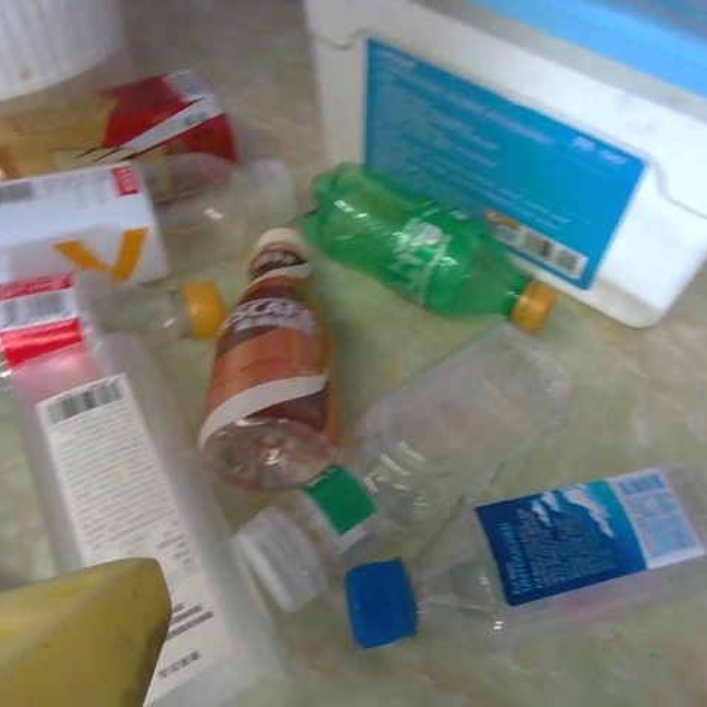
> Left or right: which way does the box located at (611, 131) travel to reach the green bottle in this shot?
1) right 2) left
2
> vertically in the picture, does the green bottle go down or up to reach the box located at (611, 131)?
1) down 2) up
2
